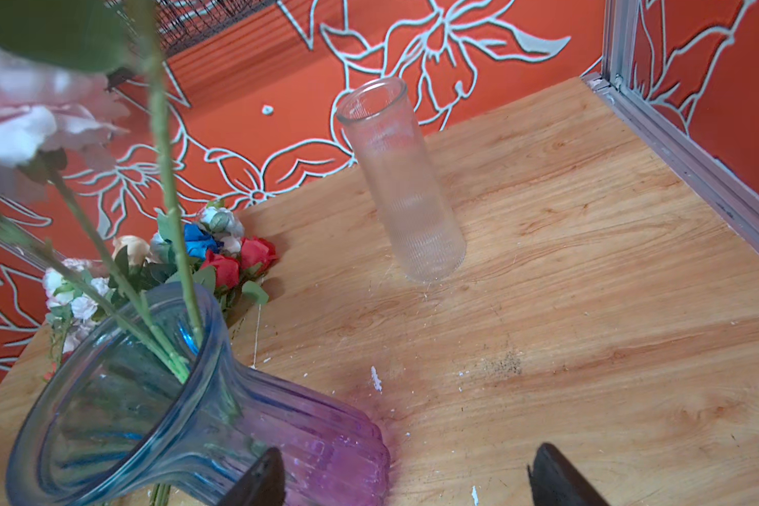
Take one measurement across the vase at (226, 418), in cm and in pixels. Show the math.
True size ≈ 21.5 cm
Opposite edges: (43, 390), (384, 442)
Size in pixels = √((384 - 43)² + (442 - 390)²) = 345 px
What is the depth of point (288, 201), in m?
0.656
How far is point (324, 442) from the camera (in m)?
0.230
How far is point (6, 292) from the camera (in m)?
0.699
